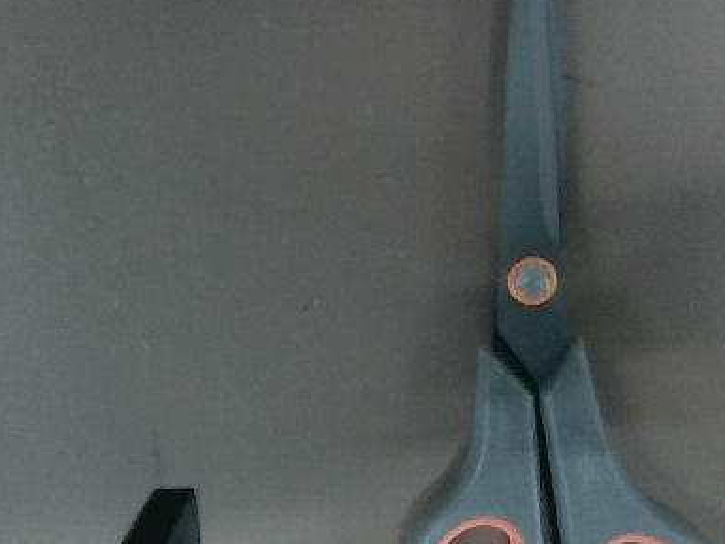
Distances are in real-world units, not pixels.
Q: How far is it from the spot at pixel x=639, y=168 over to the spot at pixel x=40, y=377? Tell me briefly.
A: Best guess: 14.8 cm.
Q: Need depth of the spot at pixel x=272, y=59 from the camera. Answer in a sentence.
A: I'd say 19.5 cm.
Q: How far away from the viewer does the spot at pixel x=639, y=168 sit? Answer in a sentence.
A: It's about 19.4 cm away.
